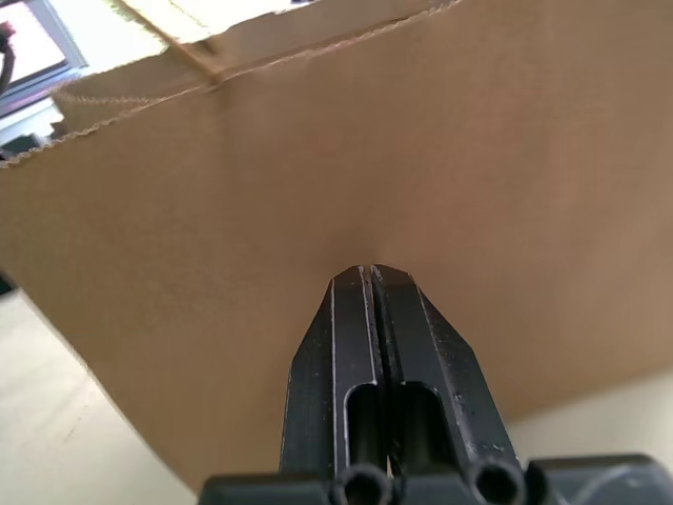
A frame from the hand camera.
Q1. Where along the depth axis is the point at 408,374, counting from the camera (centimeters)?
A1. around 6.2 cm

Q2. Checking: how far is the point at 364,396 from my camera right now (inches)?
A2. around 2.4 in

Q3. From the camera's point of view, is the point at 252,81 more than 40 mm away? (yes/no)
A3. yes

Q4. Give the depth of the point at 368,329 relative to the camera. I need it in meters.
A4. around 0.071 m

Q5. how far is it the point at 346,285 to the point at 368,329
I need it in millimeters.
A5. around 17 mm

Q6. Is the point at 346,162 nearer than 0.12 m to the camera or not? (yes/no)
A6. yes

